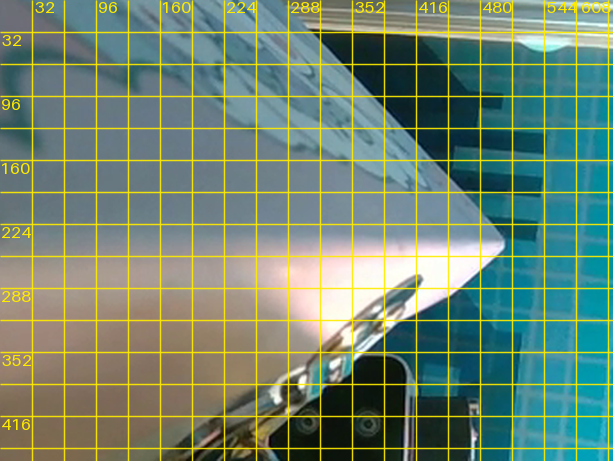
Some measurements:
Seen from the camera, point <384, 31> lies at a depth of 72.9 centimeters.
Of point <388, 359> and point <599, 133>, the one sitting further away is point <599, 133>.
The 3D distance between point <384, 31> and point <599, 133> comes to 23.1 centimeters.
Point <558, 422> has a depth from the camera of 64.8 centimeters.
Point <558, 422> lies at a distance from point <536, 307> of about 10.7 centimeters.
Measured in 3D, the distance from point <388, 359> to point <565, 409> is 50.6 centimeters.
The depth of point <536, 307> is 67.2 centimeters.
